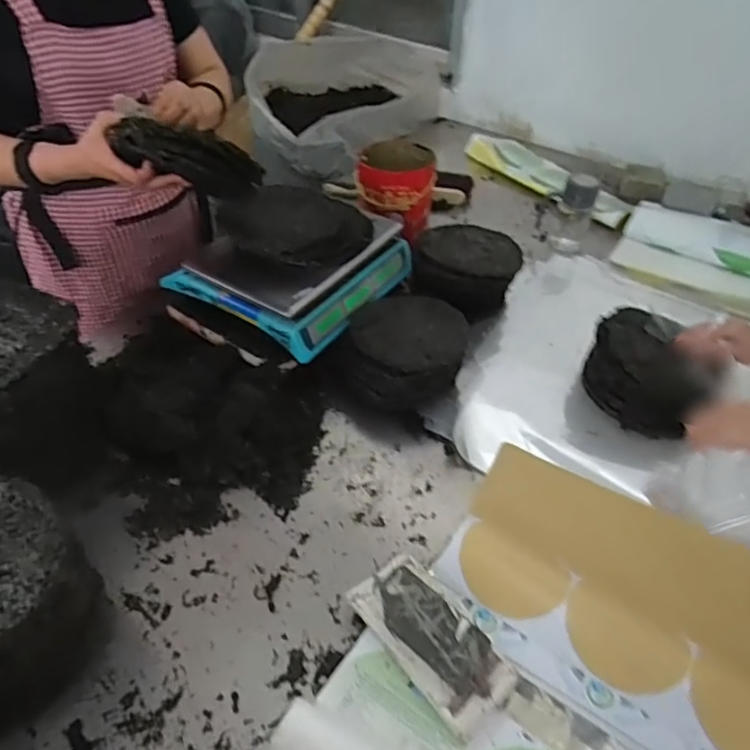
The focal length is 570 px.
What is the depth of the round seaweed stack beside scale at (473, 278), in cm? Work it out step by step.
Edges: (412, 264), (522, 264)
Physical size: about 22.4 cm
Apparent size = 522 - 412 = 110 px
Distance = focal length * physical size / apparent size = 570 * 22.4 / 110 = 116.1 cm
